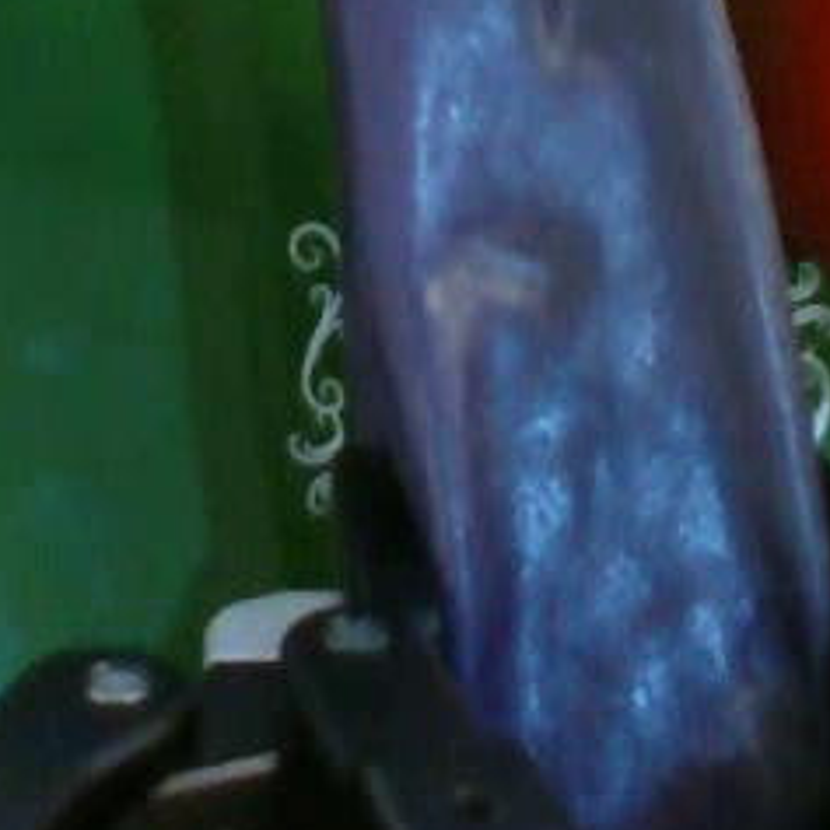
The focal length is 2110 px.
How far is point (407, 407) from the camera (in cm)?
16.3
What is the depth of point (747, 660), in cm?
15.5
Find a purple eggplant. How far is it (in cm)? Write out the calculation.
Pixel: (565, 278)
Opposite edges: (339, 159), (740, 90)
Size in pixels = √((740 − 339)² + (159 − 90)²) = 407 px
Physical size ≈ 3.2 cm
Depth = focal length × physical size ÷ size in pixels = 2110 × 3.2 ÷ 407 = 16.6 cm
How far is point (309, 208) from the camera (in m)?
0.24
